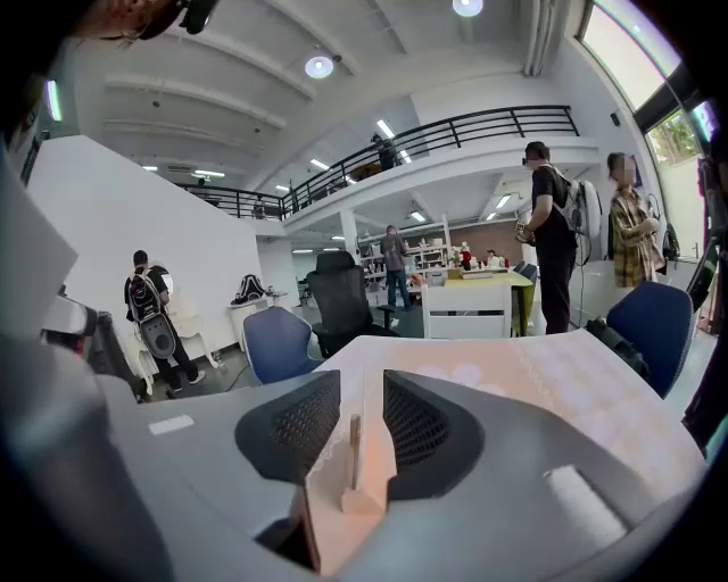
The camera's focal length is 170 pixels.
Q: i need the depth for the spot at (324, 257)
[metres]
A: 1.421 metres
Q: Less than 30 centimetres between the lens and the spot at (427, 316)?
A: no
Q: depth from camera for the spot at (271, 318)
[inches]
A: 37.0 inches
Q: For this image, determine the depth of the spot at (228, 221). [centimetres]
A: 234.3 centimetres
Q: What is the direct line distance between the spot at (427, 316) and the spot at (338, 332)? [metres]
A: 0.844 metres
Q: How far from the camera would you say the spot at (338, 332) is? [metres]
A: 1.378 metres
